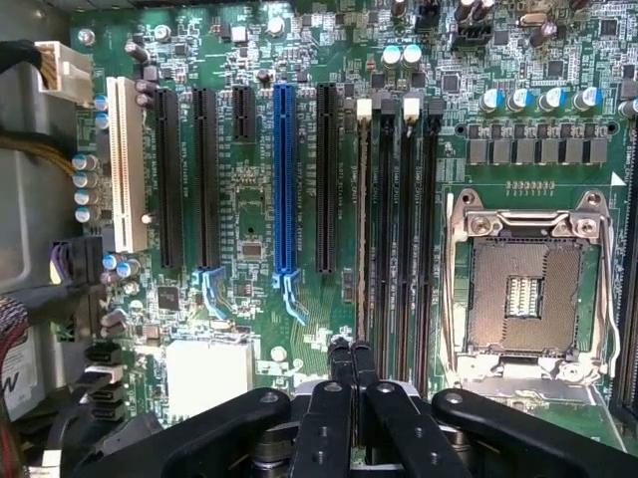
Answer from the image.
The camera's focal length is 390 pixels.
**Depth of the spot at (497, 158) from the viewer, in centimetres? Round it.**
18 centimetres

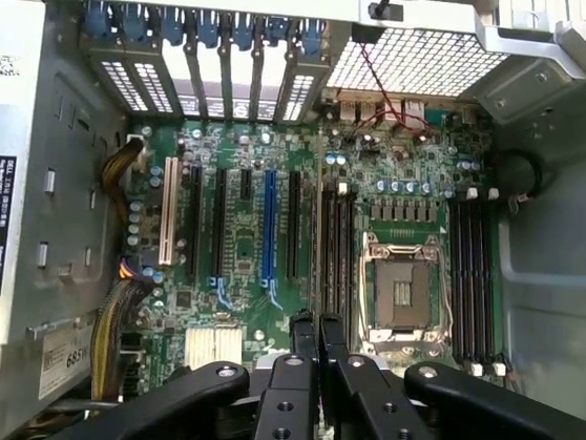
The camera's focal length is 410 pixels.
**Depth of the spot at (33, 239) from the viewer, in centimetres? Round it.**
20 centimetres

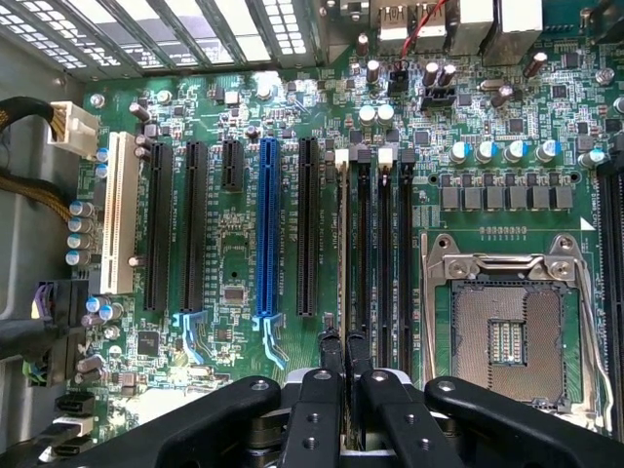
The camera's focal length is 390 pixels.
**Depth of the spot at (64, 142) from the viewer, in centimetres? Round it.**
20 centimetres

